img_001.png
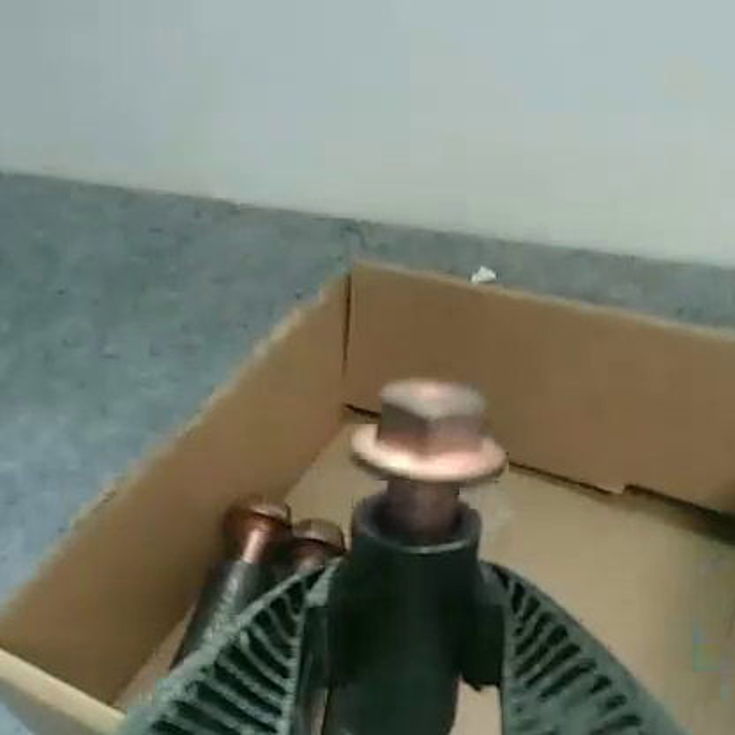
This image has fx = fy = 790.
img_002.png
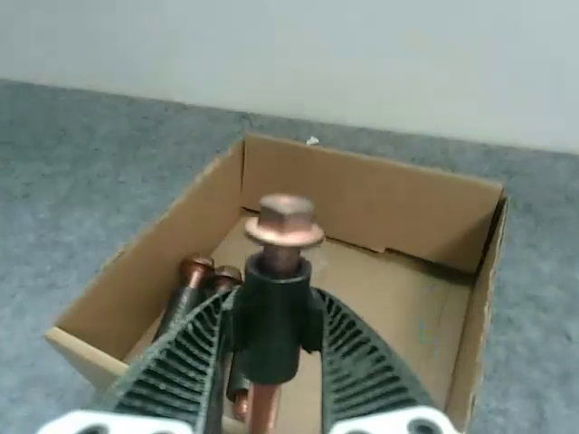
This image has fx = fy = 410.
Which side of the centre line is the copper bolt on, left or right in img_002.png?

left

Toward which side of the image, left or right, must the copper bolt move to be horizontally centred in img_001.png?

right

